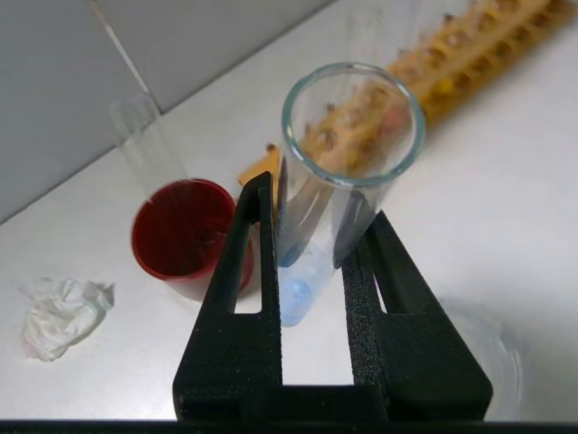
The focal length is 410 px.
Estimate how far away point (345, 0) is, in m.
0.519
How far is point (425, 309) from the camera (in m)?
0.080
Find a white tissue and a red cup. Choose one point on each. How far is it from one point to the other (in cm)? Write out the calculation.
White tissue: at (72, 302), depth ≈ 36.7 cm
Red cup: at (183, 221), depth ≈ 34.8 cm
Gap across the image ≈ 12.7 cm
Depth gap = 36.7 - 34.8 = 1.9 cm
Total distance = √(gap across the image² + depth gap²) = √(12.7² + 1.9²) = 12.8 cm
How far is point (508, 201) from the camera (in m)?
0.361
